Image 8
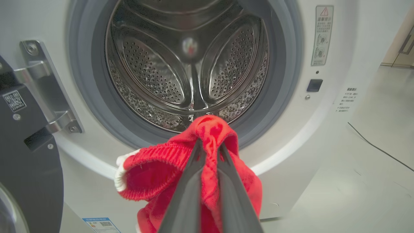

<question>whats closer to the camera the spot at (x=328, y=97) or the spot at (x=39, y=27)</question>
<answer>spot at (x=39, y=27)</answer>
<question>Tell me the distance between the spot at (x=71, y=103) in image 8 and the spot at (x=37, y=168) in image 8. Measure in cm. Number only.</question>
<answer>9.2</answer>
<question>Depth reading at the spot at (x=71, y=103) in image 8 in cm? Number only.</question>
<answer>22.6</answer>
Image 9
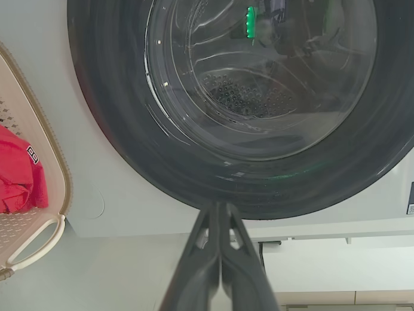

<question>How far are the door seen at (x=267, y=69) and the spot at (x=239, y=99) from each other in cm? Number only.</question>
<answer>6.0</answer>
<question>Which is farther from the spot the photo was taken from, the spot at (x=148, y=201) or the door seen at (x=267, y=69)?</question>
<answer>spot at (x=148, y=201)</answer>
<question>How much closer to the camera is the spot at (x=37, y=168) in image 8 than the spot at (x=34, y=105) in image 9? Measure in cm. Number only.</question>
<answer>23.9</answer>
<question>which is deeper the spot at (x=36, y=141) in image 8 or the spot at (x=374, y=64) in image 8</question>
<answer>spot at (x=374, y=64) in image 8</answer>
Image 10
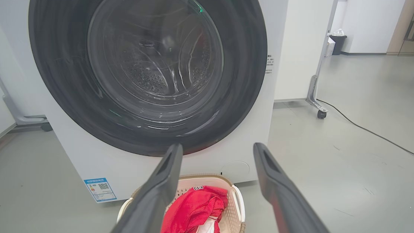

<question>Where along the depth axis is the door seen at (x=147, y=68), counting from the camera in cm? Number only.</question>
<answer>46.5</answer>
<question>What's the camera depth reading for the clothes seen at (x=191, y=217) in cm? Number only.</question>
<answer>44.4</answer>
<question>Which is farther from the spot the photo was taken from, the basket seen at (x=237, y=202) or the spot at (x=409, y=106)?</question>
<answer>spot at (x=409, y=106)</answer>
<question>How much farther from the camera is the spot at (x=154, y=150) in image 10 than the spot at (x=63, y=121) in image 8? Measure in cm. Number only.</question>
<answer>25.7</answer>
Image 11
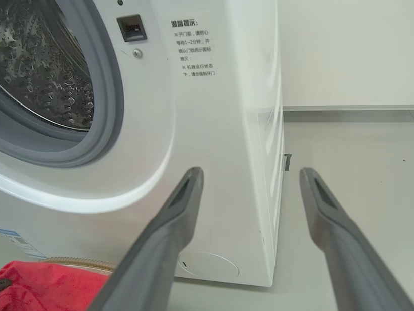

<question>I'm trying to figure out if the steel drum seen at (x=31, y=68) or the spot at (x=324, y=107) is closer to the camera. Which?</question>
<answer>steel drum seen at (x=31, y=68)</answer>
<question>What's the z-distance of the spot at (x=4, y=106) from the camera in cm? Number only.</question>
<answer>41.2</answer>
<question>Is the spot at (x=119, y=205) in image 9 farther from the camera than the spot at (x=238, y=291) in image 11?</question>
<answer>yes</answer>
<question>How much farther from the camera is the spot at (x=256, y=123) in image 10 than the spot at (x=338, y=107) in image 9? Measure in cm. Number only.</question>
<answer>11.5</answer>
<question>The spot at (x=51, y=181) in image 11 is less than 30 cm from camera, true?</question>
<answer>no</answer>
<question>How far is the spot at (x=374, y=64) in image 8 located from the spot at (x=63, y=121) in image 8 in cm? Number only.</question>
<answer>45.5</answer>
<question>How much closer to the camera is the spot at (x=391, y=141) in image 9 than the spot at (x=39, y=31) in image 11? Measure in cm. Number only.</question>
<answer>19.0</answer>
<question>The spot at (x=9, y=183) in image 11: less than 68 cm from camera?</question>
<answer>yes</answer>
